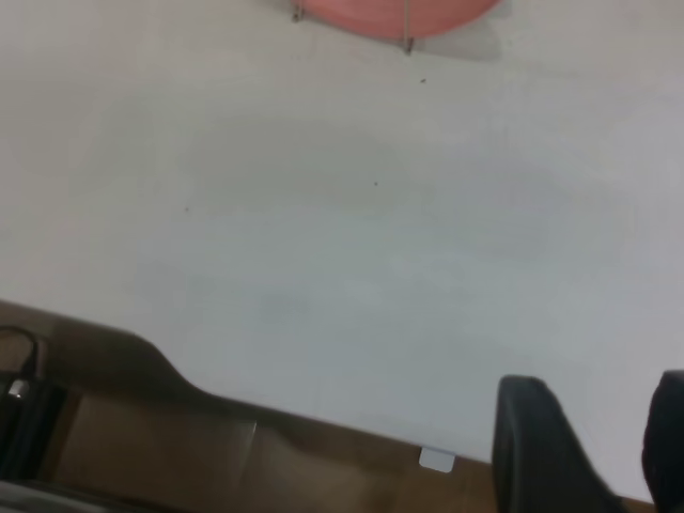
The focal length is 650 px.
Let me know whether pixel [21, 161] is farther from the camera than 60 cm. Answer yes or no.
no
Camera distance of pixel [149, 204]? Tell me briefly.
The distance between the lens and pixel [149, 204] is 42.3 cm.
Please report the distance between the lens and pixel [403, 305]. Tell me briefly.
In camera coordinates, pixel [403, 305] has a depth of 40.8 cm.
